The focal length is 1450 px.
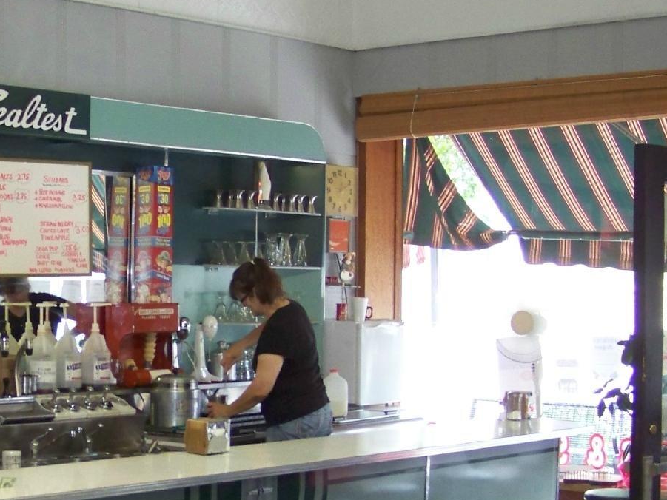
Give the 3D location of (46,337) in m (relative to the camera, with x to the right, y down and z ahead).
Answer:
(-1.46, 0.44, 7.27)

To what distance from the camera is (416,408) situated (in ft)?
31.4

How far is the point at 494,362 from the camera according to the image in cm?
1014

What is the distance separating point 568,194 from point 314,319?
68.3 inches

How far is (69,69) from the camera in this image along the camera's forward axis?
7829mm

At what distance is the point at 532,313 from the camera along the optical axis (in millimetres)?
8106

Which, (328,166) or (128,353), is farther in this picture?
(328,166)

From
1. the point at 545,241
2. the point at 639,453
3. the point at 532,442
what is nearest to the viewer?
the point at 639,453

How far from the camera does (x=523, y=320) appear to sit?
812 cm

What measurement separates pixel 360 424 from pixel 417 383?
1.12 metres

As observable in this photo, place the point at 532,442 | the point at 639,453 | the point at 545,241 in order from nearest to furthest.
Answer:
the point at 639,453 → the point at 532,442 → the point at 545,241

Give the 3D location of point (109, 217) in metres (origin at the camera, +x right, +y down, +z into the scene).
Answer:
(-1.24, -0.18, 7.94)

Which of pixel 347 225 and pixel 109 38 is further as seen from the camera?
pixel 347 225

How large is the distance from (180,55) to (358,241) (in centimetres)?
191

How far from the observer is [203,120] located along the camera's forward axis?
8.11 meters

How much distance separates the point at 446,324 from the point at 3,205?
382 centimetres

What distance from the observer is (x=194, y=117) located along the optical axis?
8.06m

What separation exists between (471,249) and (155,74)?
254 cm

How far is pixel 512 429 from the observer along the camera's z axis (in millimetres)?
7419

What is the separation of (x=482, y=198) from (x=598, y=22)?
144 cm

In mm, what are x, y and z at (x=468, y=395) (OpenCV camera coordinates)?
(938, 1014, 10163)

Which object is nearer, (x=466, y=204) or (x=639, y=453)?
(x=639, y=453)

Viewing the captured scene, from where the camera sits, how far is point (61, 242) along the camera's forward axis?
756cm
